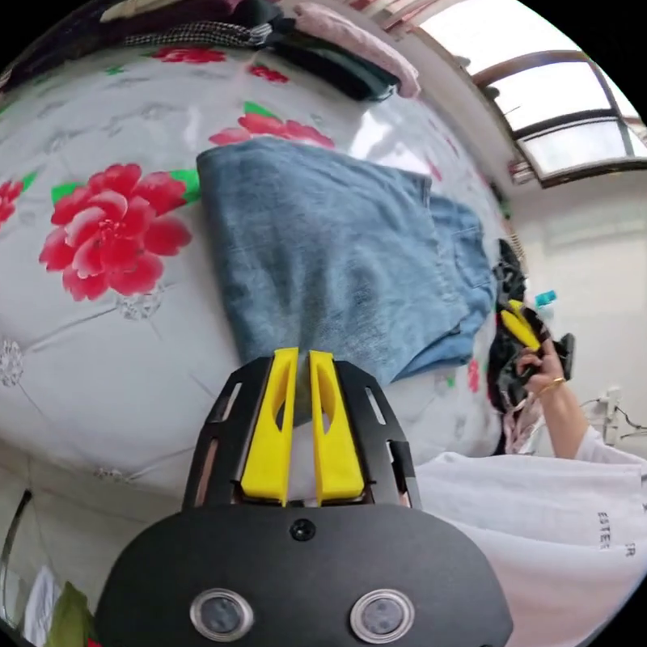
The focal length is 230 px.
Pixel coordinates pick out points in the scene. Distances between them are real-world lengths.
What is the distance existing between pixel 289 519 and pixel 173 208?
197 mm

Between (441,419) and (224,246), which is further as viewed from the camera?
(441,419)

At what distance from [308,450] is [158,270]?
0.568ft

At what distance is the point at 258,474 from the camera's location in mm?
58

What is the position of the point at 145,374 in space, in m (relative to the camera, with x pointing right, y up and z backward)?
(-0.107, -0.027, -0.108)

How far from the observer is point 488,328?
507 millimetres

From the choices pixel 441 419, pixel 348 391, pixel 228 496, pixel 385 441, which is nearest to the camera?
pixel 228 496

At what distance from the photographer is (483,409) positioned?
0.419 metres

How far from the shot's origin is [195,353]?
13.0cm

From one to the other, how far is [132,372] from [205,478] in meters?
0.095

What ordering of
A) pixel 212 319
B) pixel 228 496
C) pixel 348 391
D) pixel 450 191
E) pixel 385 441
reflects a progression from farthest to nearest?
pixel 450 191 → pixel 212 319 → pixel 348 391 → pixel 385 441 → pixel 228 496

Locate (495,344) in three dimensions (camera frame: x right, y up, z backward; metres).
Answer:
(0.476, -0.044, -0.528)

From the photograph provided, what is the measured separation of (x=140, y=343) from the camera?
0.362 feet

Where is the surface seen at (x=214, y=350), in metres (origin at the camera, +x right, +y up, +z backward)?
(-0.071, -0.016, -0.137)

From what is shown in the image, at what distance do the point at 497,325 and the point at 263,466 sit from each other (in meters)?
0.746

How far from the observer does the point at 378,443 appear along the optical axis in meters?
0.071

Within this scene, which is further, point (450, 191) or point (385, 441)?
point (450, 191)

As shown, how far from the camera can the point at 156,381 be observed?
0.112m

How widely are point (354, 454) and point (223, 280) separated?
132 mm

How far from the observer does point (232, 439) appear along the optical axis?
67 millimetres

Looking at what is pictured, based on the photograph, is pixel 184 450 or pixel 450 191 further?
pixel 450 191

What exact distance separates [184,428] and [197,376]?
3.5 cm

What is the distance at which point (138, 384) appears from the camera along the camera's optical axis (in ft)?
0.343
